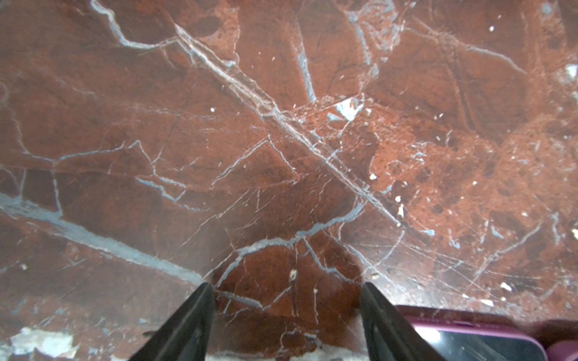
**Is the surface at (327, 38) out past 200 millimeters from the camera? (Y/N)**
N.

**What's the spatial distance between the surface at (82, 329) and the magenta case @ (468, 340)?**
~18.3 centimeters

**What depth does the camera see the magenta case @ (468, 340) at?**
Estimated at 9.1 centimeters.

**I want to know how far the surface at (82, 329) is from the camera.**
Close to 9.9 centimeters.

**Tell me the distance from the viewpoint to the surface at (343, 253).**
Maybe 9.8 centimeters.

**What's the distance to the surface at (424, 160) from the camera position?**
I'd say 9.7 centimeters.

